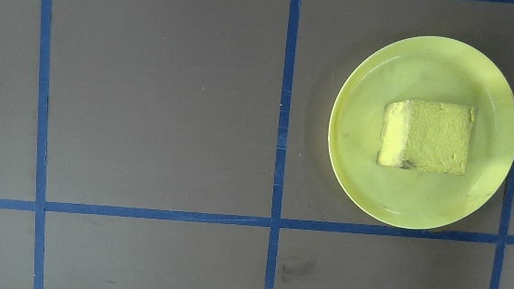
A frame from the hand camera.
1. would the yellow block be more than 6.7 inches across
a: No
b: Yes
a
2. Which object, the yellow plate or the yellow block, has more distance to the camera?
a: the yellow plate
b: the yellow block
a
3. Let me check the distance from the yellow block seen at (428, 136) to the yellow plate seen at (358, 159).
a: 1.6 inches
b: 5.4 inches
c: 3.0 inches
c
